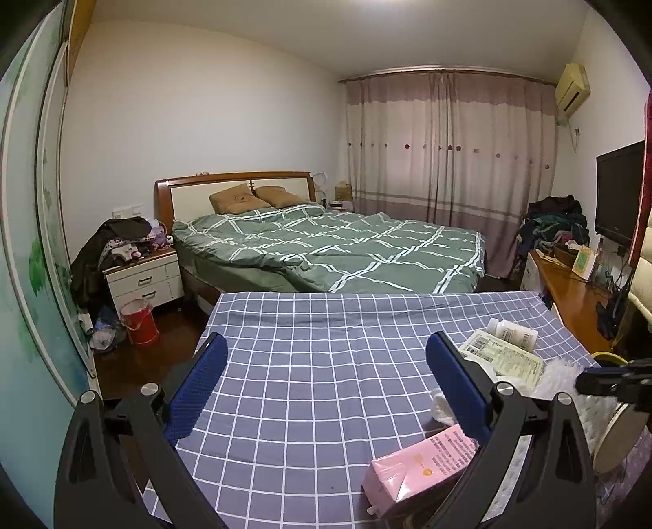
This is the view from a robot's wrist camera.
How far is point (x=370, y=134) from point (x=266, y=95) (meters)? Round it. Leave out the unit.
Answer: 1.5
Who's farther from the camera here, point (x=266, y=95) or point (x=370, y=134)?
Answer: point (x=370, y=134)
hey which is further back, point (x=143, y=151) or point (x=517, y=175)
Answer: point (x=517, y=175)
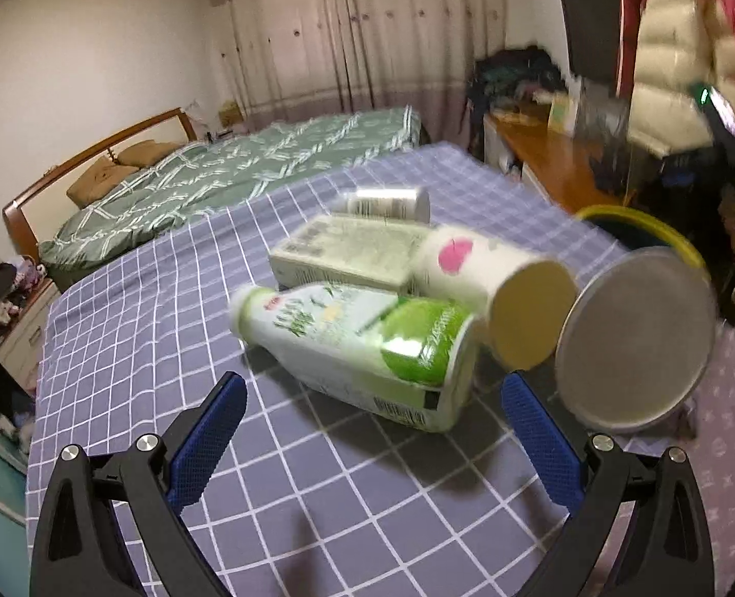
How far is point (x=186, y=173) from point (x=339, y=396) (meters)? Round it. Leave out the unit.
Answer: 1.9
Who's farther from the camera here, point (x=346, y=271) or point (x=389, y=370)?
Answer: point (x=346, y=271)
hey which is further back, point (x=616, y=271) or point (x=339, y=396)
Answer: point (x=339, y=396)
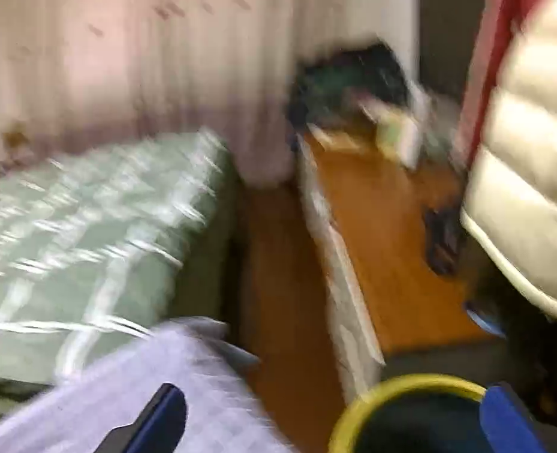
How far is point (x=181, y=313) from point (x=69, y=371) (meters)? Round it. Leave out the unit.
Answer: 0.4
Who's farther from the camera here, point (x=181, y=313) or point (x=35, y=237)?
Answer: point (x=35, y=237)
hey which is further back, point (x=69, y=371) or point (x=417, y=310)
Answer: point (x=417, y=310)
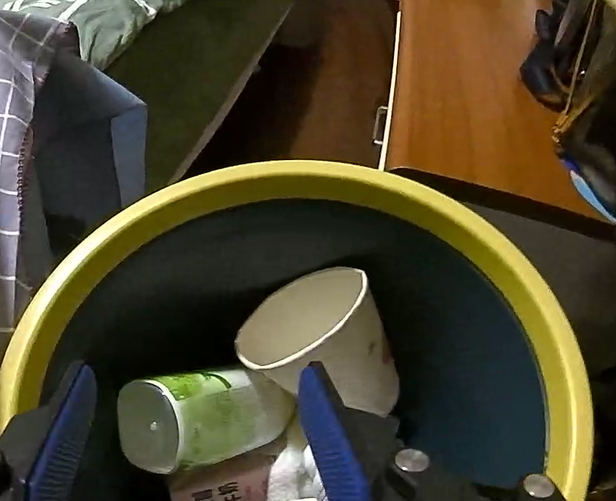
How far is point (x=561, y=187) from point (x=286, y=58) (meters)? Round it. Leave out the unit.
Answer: 1.6
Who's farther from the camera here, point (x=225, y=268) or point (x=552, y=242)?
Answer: point (x=552, y=242)
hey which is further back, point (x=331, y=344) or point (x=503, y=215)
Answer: point (x=503, y=215)
